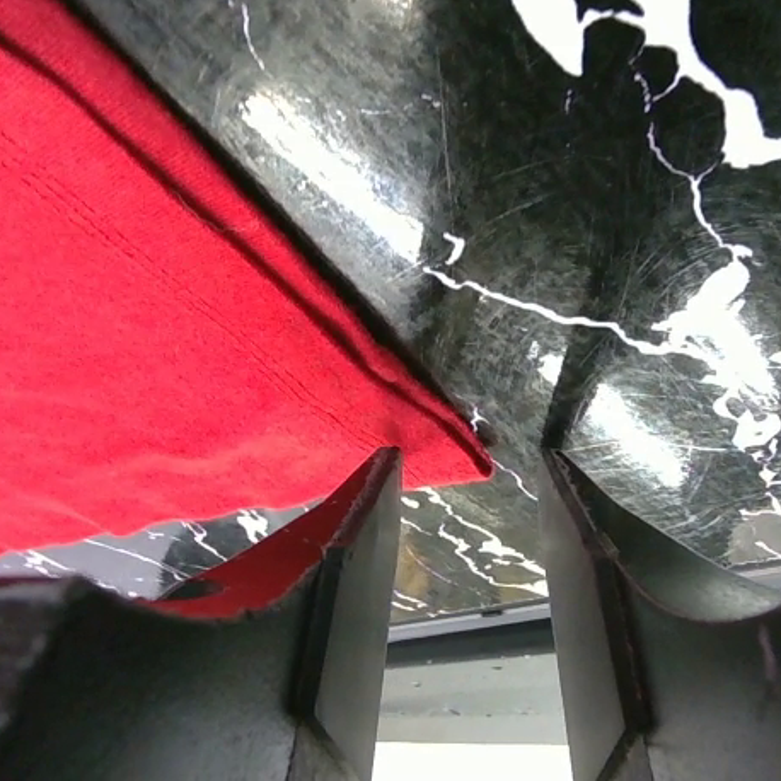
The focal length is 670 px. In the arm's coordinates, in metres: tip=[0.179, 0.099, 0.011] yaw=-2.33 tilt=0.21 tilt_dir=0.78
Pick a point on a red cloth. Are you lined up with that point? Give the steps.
Red cloth: at (133, 372)
Where the gripper would land: (471, 451)
Error right in the picture ≈ -0.079 m
Error up in the picture ≈ 0.011 m
Picture right, in the arm's axes = (cos(yaw), sin(yaw)) = (cos(-2.33), sin(-2.33)) = (-0.688, -0.725)
Picture up, in the arm's axes = (-sin(yaw), cos(yaw)) = (0.725, -0.688)
Move = error right * picture right + error up * picture up = -0.079 * (-0.688, -0.725) + 0.011 * (0.725, -0.688) = (0.062, 0.050) m
New position = tip + move = (0.179, 0.099) + (0.062, 0.050) = (0.241, 0.149) m
Distance to move = sqrt(0.062^2 + 0.050^2) = 0.080 m
Lined up (within 0.02 m)? 0.080 >= 0.02, so no
